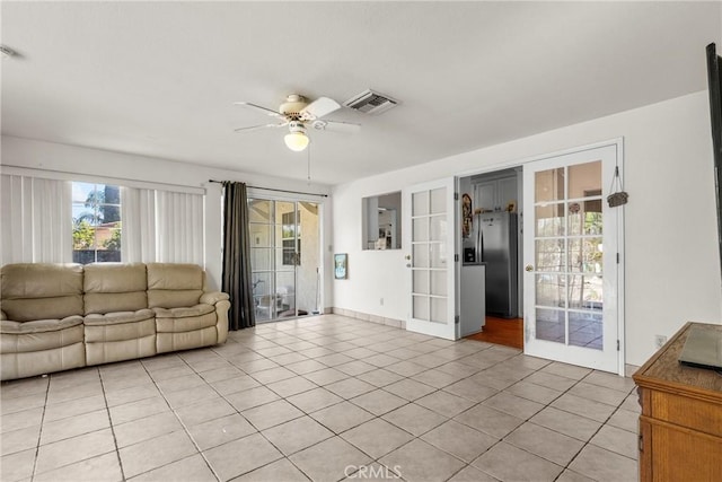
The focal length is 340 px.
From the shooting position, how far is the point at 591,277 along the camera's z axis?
3.48 m

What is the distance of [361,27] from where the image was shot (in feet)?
6.59

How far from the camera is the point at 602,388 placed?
296cm

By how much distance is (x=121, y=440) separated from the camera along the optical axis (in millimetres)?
2217

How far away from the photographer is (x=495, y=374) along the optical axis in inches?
132

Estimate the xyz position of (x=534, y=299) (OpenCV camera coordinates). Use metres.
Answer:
(1.96, 0.66, 3.88)

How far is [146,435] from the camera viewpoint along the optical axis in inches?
89.8

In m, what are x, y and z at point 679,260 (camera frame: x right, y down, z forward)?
(2.74, 0.16, 2.96)

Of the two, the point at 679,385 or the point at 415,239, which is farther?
the point at 415,239

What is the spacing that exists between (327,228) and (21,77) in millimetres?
4739

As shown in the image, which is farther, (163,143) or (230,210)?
(230,210)

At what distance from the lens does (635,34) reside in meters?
2.08

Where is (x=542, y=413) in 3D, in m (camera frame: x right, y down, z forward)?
(1.33, 1.27, 2.53)

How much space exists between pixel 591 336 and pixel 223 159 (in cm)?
501

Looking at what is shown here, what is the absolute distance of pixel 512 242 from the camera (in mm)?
6176

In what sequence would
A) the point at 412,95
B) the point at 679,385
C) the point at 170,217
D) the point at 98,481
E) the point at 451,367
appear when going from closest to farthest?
1. the point at 679,385
2. the point at 98,481
3. the point at 412,95
4. the point at 451,367
5. the point at 170,217

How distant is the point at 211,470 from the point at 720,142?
2.77m

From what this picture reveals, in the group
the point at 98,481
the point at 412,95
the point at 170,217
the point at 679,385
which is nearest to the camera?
the point at 679,385

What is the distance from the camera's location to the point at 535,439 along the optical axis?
2186 mm

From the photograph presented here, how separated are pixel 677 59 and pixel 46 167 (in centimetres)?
619

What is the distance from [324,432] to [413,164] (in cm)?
395

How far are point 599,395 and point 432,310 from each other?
237 cm
